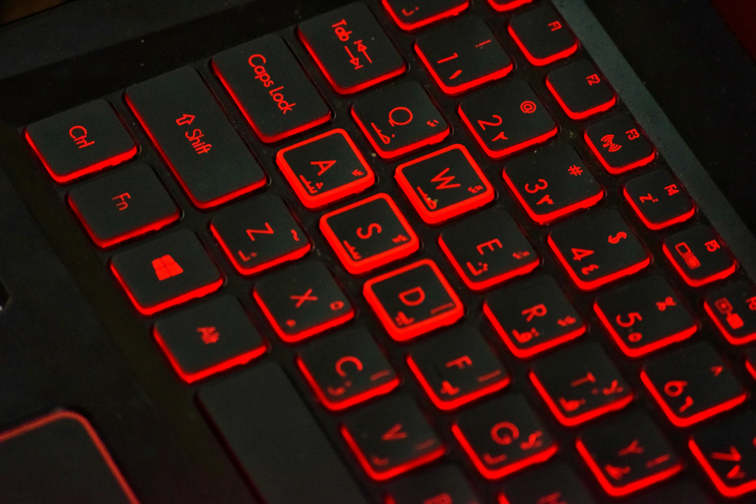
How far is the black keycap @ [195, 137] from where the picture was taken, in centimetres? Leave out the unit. 28.5
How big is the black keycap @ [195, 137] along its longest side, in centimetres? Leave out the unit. 3.4
